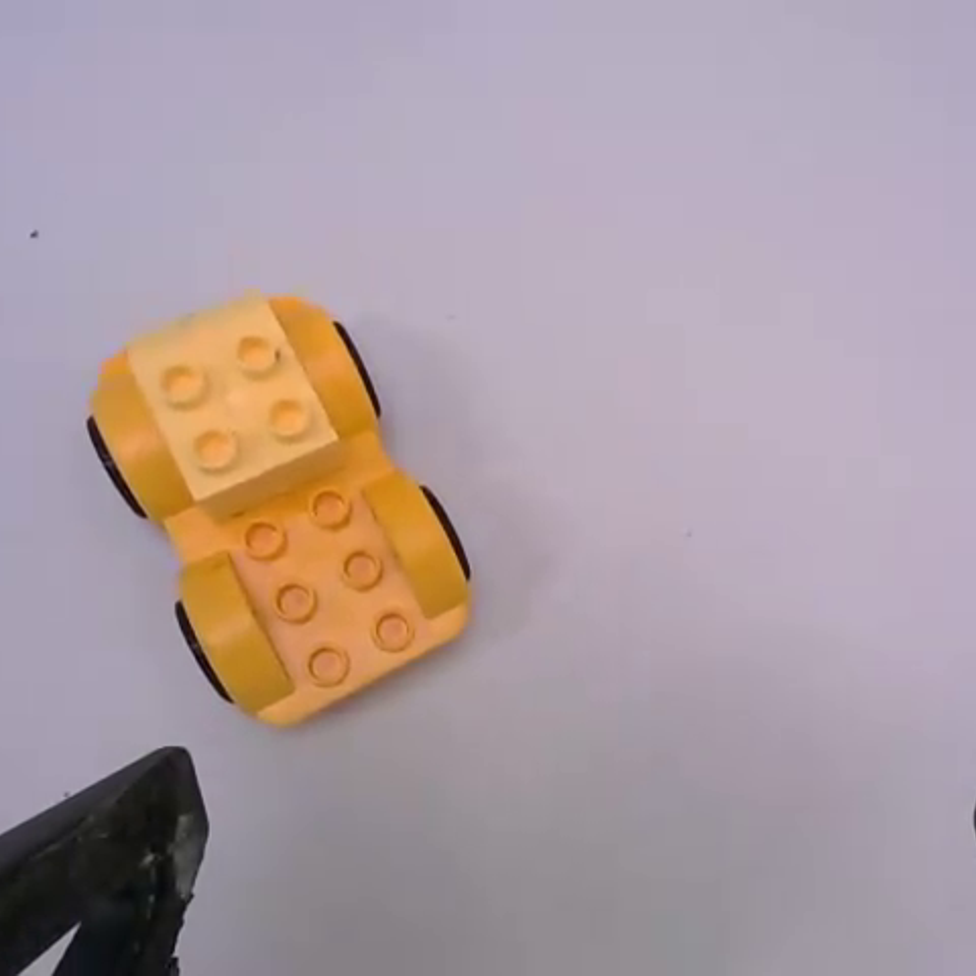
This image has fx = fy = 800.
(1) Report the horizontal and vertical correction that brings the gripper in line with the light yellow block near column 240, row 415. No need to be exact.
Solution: left by 74 mm; up by 15 mm
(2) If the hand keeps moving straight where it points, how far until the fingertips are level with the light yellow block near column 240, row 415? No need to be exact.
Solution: 87 mm
